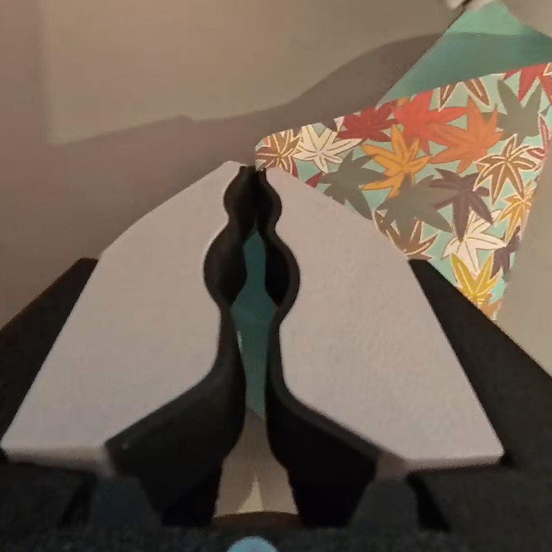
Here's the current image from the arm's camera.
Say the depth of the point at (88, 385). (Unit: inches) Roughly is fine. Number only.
3

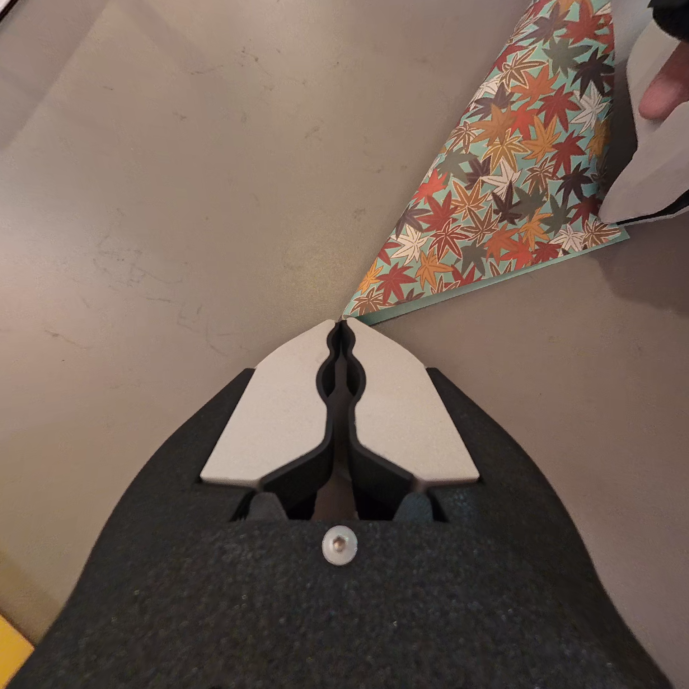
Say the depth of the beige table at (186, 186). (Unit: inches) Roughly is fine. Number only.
7

